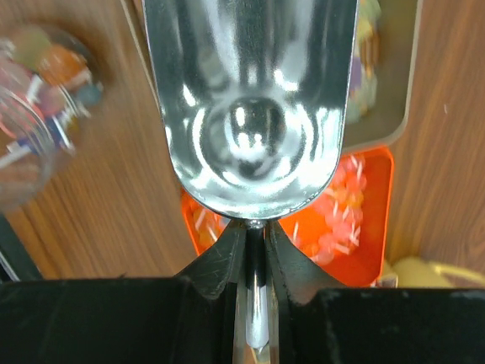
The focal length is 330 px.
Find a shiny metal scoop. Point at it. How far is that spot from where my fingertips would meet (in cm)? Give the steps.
Where the fingertips would meet: pixel (256, 223), depth ~ 14.9 cm
Shiny metal scoop: pixel (251, 51), depth ~ 9.1 cm
Forward = object depth - fingertip depth = 9.1 - 14.9 = -5.8 cm
Right of the fingertips ~ -0.1 cm
Down from the fingertips ~ -5.4 cm
Distance = sqrt(forward**2 + right**2 + down**2) = sqrt((-5.8)**2 + (-0.1)**2 + (-5.4)**2) = 7.9 cm
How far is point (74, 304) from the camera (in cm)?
3.3
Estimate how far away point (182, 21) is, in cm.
8.7
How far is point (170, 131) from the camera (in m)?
0.10
